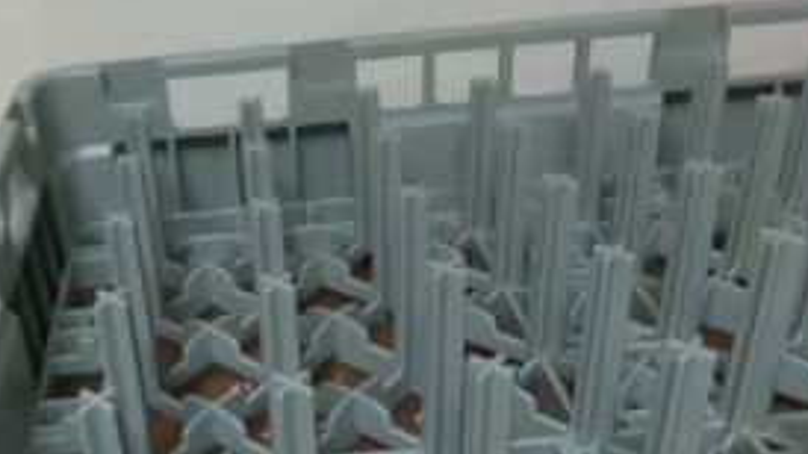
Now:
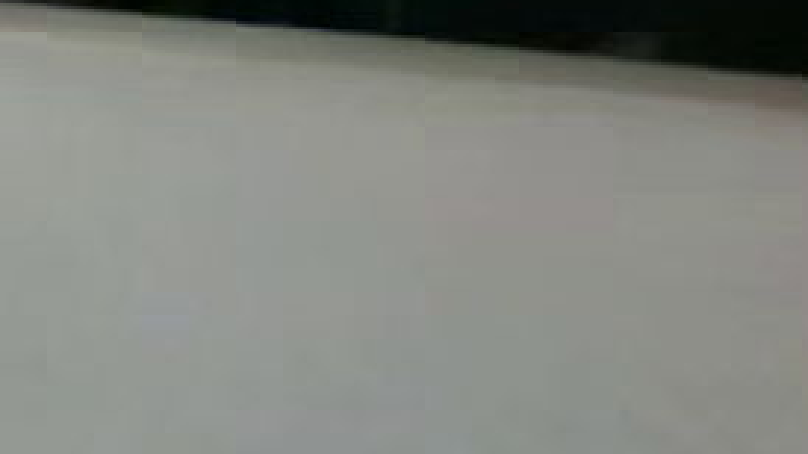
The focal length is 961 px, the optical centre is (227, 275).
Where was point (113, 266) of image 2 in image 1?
out of view
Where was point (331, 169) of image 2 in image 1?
out of view
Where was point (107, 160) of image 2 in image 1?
out of view
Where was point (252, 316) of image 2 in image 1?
out of view
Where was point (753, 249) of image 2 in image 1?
out of view
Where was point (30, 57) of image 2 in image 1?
out of view
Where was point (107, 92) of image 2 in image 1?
out of view
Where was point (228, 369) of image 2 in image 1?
out of view
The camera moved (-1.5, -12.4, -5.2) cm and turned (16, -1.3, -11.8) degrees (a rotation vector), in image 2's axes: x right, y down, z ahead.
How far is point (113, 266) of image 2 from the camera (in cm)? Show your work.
Match in image 1: out of view, so can't triangulate
Depth ≈ 62.2 cm
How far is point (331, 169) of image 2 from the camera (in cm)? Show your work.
Match in image 1: out of view, so can't triangulate
Depth ≈ 60.0 cm
